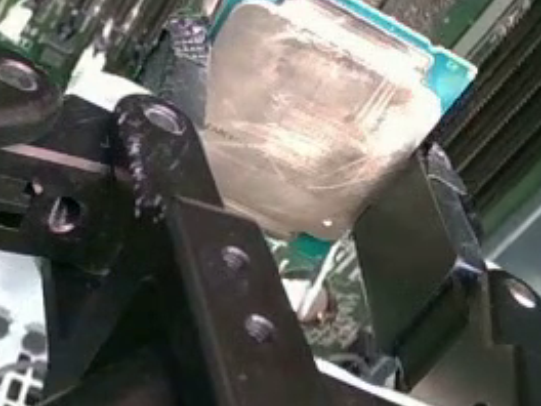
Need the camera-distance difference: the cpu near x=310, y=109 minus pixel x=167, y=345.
The depth of the cpu near x=310, y=109 exceeds that of pixel x=167, y=345 by 2.4 inches.
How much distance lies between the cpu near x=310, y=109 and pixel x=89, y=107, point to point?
The actual distance between the cpu near x=310, y=109 and pixel x=89, y=107 is close to 1.6 inches.
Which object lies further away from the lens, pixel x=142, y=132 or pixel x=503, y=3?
From the camera's viewpoint, the farther of pixel x=142, y=132 and pixel x=503, y=3 is pixel x=503, y=3.
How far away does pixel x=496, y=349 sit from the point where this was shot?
From where the picture was taken, pixel x=496, y=349 is about 4.1 inches away.
